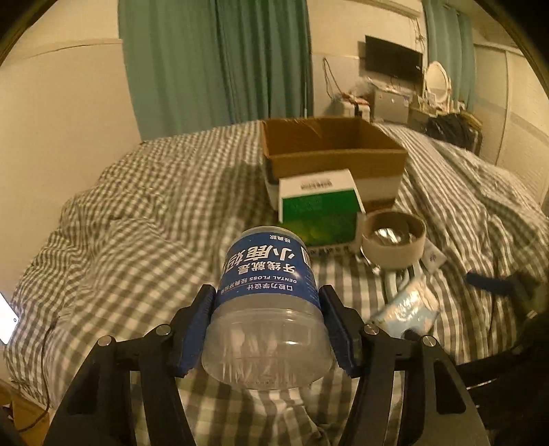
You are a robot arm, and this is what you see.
- Guess how far the floss jar at pixel (267, 308) is from the lens.
- 3 inches.
- Tell me the distance from the camera to the spot at (143, 78).
- 26 inches.
- Let me know the depth of the spot at (303, 73).
- 69 inches.
- Is the gap between the camera and the spot at (181, 203) smaller than 7 inches?
- No.
- How far away from the viewer does the spot at (338, 334) sit?
- 3 inches.
- Are the camera and the spot at (372, 67) separated by more than 100 inches?
- No.
- Say which is nearer to the lens: the spot at (372, 192) or the spot at (314, 193).
- The spot at (314, 193).
- Can you measure the spot at (303, 73) to the floss jar at pixel (267, 308)?
- 96 inches.
